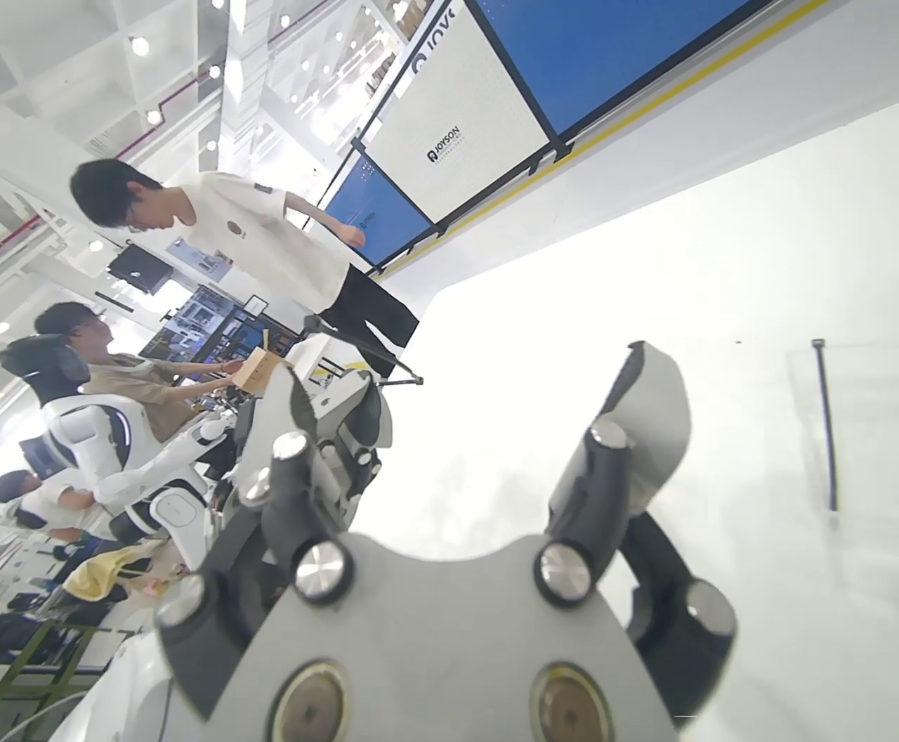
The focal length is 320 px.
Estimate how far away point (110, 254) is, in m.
4.247
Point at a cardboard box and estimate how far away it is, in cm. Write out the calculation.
Position in the image: (254, 374)
Edge pixels: (244, 390), (275, 353)
Size in the image = √((275 - 244)² + (390 - 353)²) = 48 px
True size ≈ 23.6 cm
Depth = focal length · true size / size in the image = 320 · 23.6 / 48 = 157.3 cm
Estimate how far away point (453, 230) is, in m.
2.911
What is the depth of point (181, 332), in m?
4.366
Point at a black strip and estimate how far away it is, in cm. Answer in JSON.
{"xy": [816, 343], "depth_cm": 17.2}
